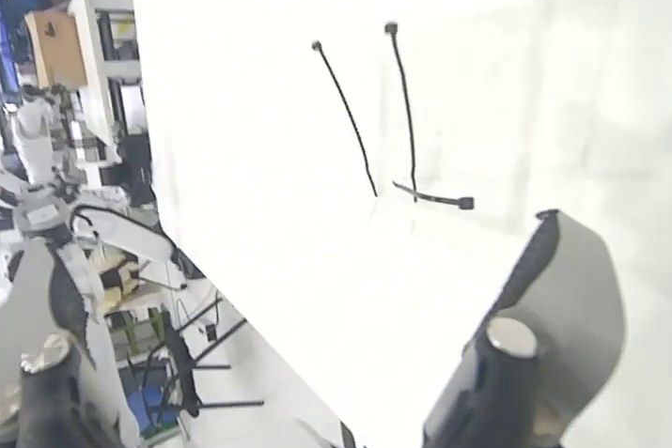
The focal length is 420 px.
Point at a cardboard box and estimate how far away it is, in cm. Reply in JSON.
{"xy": [54, 30], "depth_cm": 187.8}
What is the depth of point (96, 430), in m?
0.073
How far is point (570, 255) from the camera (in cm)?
9.0
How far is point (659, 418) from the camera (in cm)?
14.8
